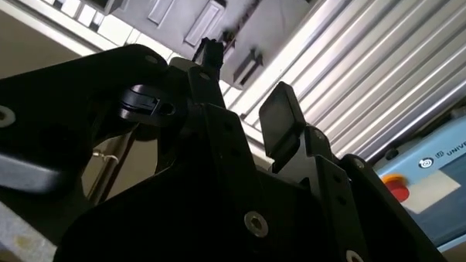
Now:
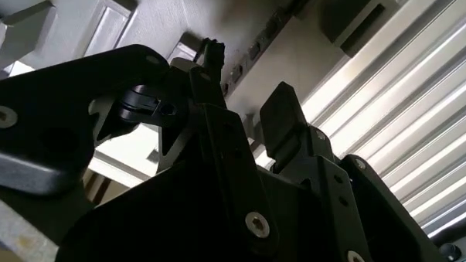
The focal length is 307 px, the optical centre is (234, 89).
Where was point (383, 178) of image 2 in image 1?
[344, 99]
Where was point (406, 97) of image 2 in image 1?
[354, 38]
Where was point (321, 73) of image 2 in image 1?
[297, 20]
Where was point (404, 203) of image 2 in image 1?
[361, 119]
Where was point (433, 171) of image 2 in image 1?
[378, 93]
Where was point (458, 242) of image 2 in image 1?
[399, 146]
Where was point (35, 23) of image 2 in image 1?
out of view
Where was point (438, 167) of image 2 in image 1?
[381, 90]
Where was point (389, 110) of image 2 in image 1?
[343, 47]
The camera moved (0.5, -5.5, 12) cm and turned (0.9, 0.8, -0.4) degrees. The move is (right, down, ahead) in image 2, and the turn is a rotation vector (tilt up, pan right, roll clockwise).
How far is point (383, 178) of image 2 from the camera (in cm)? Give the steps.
In image 1: (344, 99)
Lens distortion: small
Without the rotation = (344, 99) rotated by (-0.9, -0.8, 0.4) degrees = (339, 105)
Disparity in y = 105 - 178 = -73 px
Pixels from centre = 105 - 89 = 16 px
Depth = (focal length * move down - pixels from centre * move ahead) / disparity = (307 * (-5.5) - 16 * 12) / (-73) = (-1688.5 - 192) / (-73) = -1880.5 / (-73) = 25.8 cm
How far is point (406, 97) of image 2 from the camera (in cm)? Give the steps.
In image 1: (354, 38)
Lens distortion: small
Without the rotation = (354, 38) rotated by (-0.9, -0.8, 0.4) degrees = (349, 44)
Disparity in x = 349 - 406 = -57 px
Pixels from centre = 349 - 234 = 115 px
Depth = (focal length * move right - pixels from centre * move ahead) / disparity = (307 * 0.5 - 115 * 12) / (-57) = (153.5 - 1380) / (-57) = -1226.5 / (-57) = 21.5 cm
